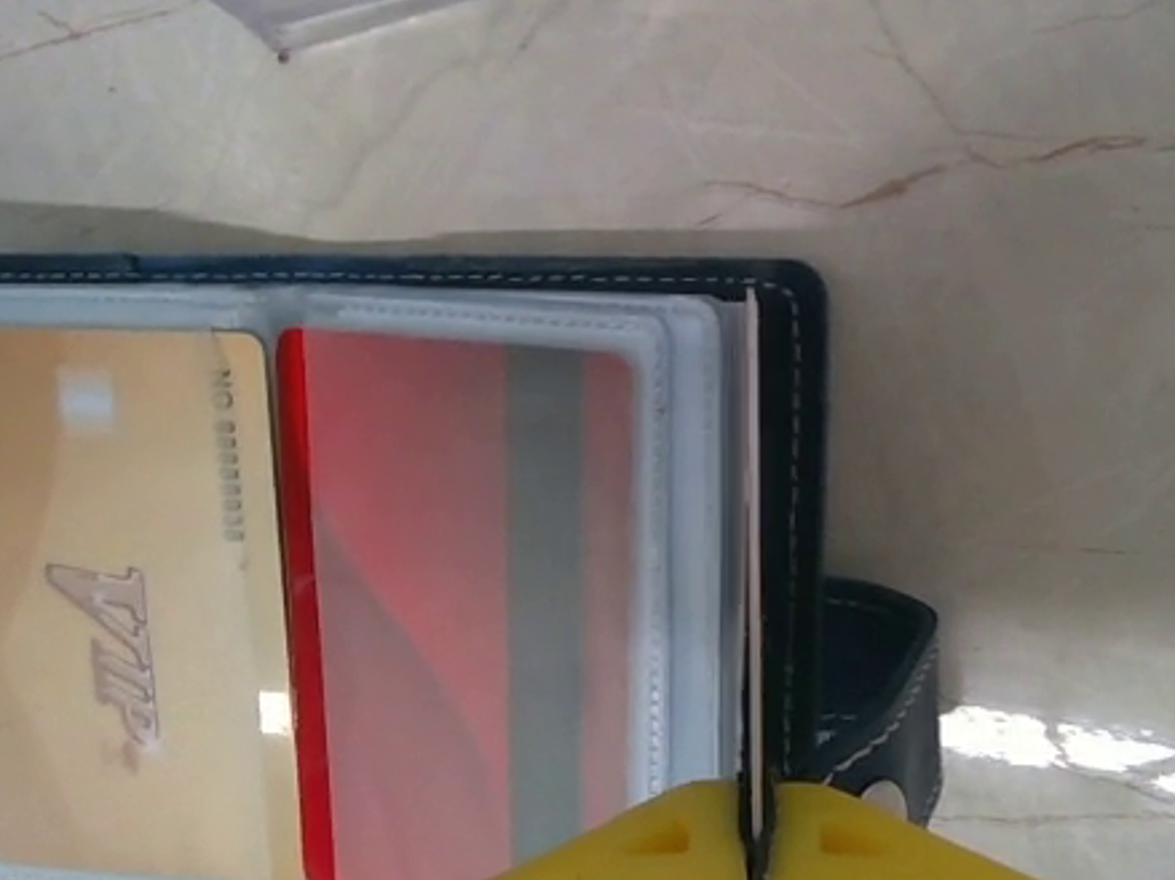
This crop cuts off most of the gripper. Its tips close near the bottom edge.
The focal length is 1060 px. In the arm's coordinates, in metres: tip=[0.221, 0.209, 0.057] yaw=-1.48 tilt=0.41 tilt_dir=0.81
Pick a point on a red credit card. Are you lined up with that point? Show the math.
Red credit card: at (464, 605)
Where the gripper would land: (832, 706)
Offset right in the image ≈ -0.051 m
Offset up in the image ≈ 0.007 m
Image right, in the arm's axes = (cos(yaw), sin(yaw)) = (cos(-1.48), sin(-1.48)) = (0.091, -0.996)
Image up, in the arm's axes = (-sin(yaw), cos(yaw)) = (0.996, 0.091)
Move = offset right × image right + offset up × image up = -0.051 × (0.091, -0.996) + 0.007 × (0.996, 0.091) = (0.002, 0.051) m
Target = tip + move = (0.221, 0.209) + (0.002, 0.051) = (0.223, 0.260) m
Distance to move = √(0.002² + 0.051²) = 0.051 m
Lined up (within 0.02 m)? 0.051 ≥ 0.02, so no
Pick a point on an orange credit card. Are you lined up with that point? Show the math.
Orange credit card: at (86, 579)
Where the gripper would land: (832, 706)
Offset right in the image ≈ -0.112 m
Offset up in the image ≈ 0.008 m
Image right, in the arm's axes = (cos(yaw), sin(yaw)) = (cos(-1.48), sin(-1.48)) = (0.091, -0.996)
Image up, in the arm's axes = (-sin(yaw), cos(yaw)) = (0.996, 0.091)
Move = offset right × image right + offset up × image up = -0.112 × (0.091, -0.996) + 0.008 × (0.996, 0.091) = (-0.002, 0.112) m
Target = tip + move = (0.221, 0.209) + (-0.002, 0.112) = (0.219, 0.321) m
Distance to move = √((-0.002)² + 0.112²) = 0.112 m
Lined up (within 0.02 m)? 0.112 ≥ 0.02, so no
